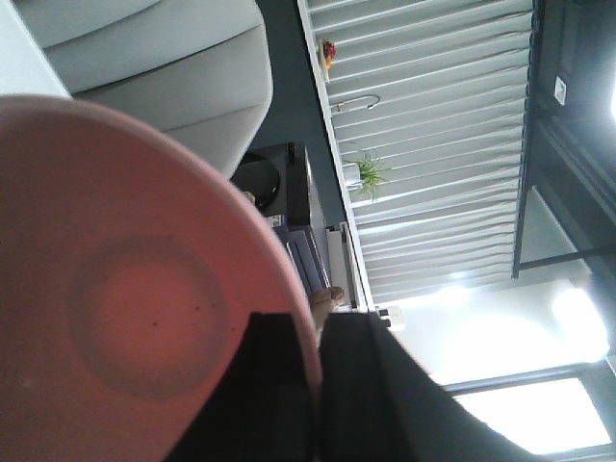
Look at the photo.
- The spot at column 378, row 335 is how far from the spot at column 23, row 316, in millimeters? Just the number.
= 124
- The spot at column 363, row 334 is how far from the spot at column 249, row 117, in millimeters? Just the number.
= 992
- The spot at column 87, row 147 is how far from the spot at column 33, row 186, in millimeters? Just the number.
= 26
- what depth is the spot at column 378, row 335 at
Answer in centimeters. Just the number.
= 10.4
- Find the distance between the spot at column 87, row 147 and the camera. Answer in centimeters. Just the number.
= 12.9
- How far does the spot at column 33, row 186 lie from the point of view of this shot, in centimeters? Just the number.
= 14.1
